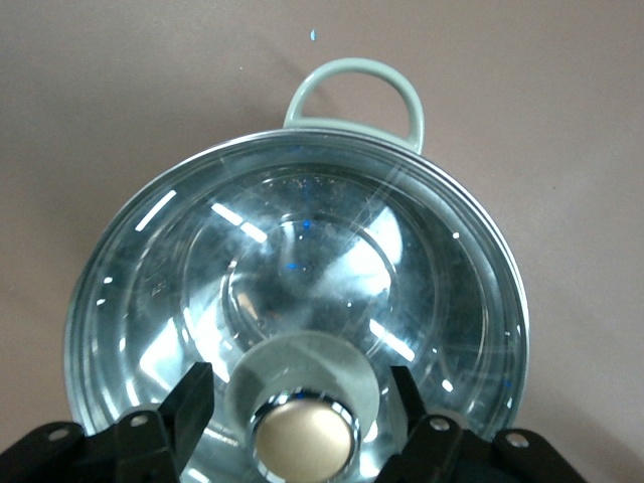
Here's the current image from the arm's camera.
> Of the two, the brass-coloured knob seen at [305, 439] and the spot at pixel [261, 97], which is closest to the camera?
The brass-coloured knob seen at [305, 439]
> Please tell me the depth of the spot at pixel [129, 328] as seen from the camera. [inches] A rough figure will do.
Roughly 8 inches
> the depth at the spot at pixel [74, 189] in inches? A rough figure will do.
Roughly 12 inches
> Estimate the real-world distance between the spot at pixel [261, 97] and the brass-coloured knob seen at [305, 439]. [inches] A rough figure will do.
Roughly 10 inches
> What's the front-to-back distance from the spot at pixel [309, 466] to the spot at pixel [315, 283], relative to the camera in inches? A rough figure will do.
Roughly 6 inches
